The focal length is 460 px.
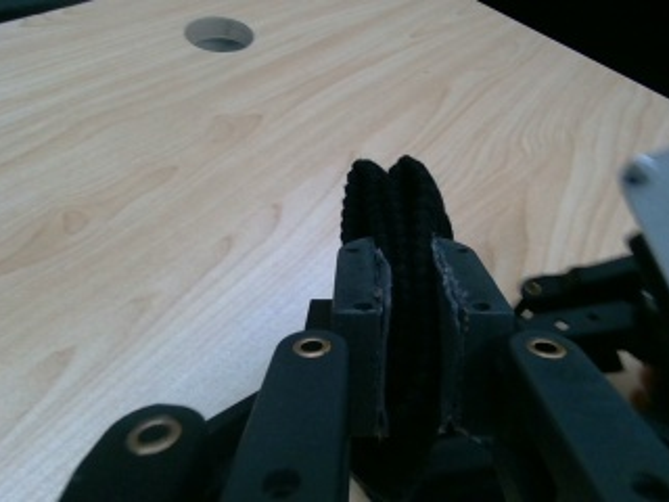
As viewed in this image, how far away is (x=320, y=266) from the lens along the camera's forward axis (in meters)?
0.228

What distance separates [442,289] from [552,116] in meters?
0.306

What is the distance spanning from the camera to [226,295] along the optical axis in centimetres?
21.1

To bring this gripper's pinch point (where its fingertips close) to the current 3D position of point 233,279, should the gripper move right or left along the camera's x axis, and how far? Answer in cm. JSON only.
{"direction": "left", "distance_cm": 6.3}

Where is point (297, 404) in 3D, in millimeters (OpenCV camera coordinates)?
(-5, 20, 60)

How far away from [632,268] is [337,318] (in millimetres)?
125

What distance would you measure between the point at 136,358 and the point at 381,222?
12.5 cm

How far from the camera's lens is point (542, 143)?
1.038 feet

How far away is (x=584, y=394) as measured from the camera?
2.30 inches

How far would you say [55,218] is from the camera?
0.737 ft

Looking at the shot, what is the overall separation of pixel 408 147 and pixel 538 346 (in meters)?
0.237

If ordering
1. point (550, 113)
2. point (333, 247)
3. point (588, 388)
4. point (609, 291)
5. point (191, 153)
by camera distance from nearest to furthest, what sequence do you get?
point (588, 388), point (609, 291), point (333, 247), point (191, 153), point (550, 113)

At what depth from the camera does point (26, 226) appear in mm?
220

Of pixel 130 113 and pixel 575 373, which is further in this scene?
pixel 130 113

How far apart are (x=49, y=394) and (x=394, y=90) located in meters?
0.275

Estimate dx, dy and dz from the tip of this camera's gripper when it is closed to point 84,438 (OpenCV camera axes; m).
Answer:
(-0.106, 0.061, 0.056)

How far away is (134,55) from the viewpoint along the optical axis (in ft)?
1.022

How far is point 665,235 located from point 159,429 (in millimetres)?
120

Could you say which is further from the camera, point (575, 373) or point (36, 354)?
point (36, 354)

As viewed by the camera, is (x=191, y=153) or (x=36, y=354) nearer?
(x=36, y=354)

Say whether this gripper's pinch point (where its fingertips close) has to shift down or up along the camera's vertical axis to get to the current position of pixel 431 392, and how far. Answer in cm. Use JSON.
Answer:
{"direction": "down", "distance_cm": 2.0}

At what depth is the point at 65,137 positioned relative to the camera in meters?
0.258

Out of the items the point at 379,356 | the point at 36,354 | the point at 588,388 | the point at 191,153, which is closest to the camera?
the point at 588,388

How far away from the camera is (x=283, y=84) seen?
0.315 meters

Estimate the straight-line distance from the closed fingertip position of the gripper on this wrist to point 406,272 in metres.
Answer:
0.010

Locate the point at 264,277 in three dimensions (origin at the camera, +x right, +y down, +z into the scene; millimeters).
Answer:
(-33, 13, 220)

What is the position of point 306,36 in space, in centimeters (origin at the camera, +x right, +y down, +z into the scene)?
(-2.2, -16.8, 35.7)
